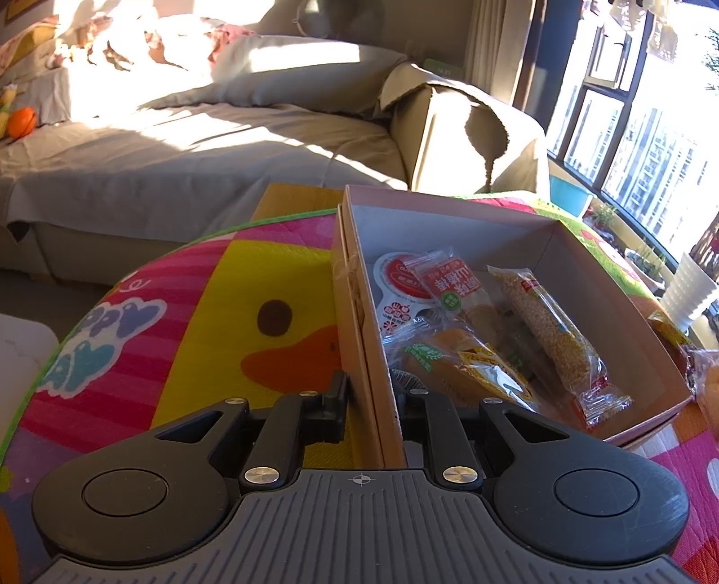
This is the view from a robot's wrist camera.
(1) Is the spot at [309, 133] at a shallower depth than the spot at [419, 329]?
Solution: Nope
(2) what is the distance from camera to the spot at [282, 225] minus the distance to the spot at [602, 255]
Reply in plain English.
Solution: Roughly -8.5 cm.
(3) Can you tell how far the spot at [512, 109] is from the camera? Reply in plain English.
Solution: The depth is 56.3 cm.
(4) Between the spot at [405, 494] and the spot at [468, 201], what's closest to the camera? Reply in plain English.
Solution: The spot at [405, 494], I think.
